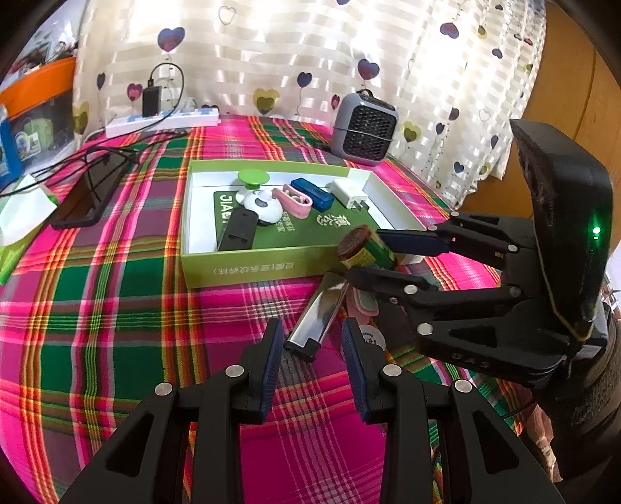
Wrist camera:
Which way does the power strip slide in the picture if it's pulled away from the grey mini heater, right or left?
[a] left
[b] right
[a]
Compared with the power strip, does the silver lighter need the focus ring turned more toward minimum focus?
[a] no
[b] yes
[b]
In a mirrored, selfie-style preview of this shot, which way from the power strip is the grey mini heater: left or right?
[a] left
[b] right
[a]
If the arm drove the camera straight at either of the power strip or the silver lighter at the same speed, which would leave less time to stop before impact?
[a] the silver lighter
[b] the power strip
[a]
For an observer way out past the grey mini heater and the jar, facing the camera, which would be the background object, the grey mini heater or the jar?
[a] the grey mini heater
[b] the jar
[b]
